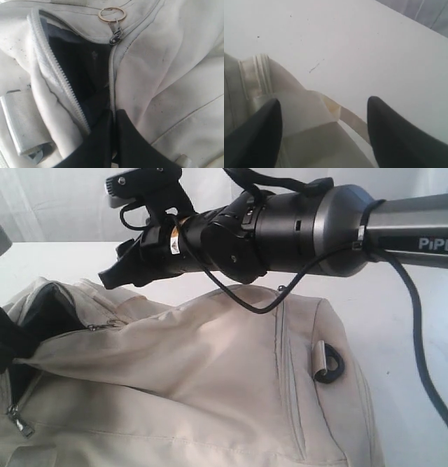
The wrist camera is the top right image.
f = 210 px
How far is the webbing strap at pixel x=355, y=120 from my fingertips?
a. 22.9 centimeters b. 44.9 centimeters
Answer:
a
